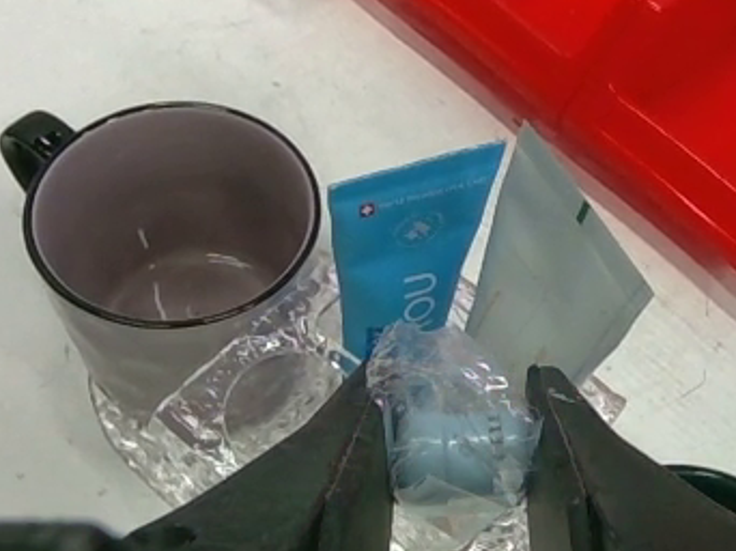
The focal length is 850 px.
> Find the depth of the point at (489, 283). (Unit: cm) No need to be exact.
21 cm.
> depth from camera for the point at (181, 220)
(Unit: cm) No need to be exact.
34 cm.
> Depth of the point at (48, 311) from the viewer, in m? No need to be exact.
0.36 m.
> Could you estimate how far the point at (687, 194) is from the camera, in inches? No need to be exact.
14 in.
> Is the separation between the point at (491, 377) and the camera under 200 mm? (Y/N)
Y.
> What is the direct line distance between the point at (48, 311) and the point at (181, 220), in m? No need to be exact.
0.07 m.
